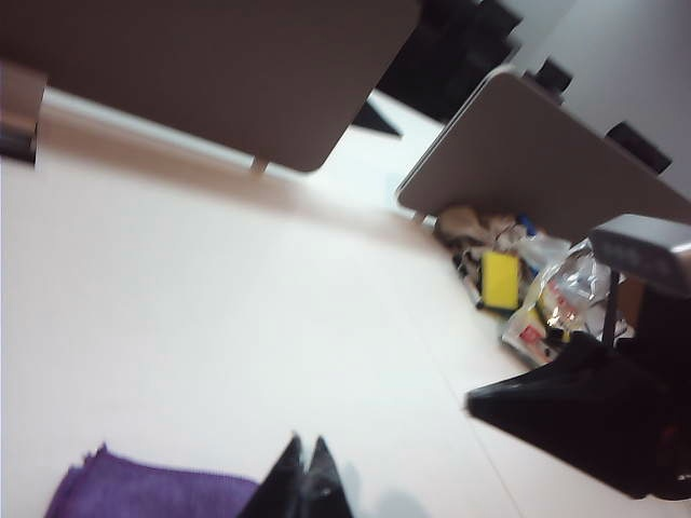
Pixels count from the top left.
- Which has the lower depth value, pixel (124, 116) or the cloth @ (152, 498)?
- Should be the cloth @ (152, 498).
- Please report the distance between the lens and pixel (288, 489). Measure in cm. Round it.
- Approximately 8 centimetres.
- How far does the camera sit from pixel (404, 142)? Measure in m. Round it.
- It's roughly 1.44 metres from the lens.
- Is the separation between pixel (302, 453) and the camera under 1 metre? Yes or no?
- yes
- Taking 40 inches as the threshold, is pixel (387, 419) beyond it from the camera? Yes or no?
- no
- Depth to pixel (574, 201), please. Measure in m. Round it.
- I'd estimate 1.17 metres.
